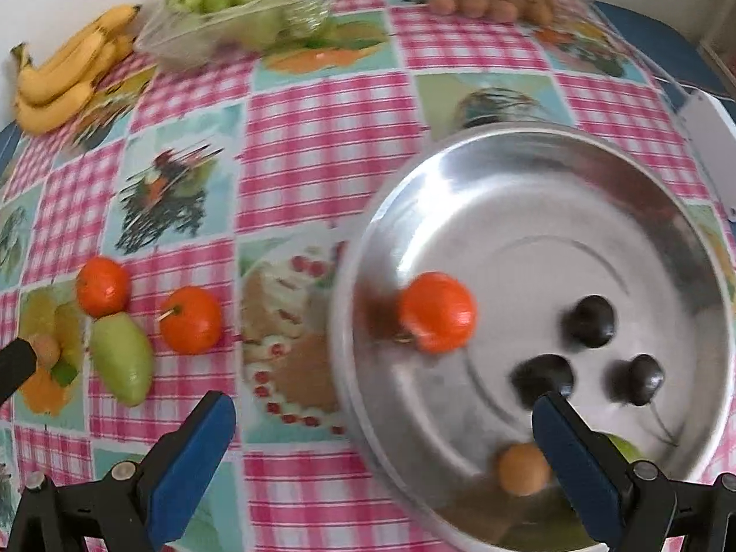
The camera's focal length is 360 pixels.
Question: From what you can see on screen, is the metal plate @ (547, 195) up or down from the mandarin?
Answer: Up

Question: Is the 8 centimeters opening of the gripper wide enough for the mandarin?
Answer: Yes

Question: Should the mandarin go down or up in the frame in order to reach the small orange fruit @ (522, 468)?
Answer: Down

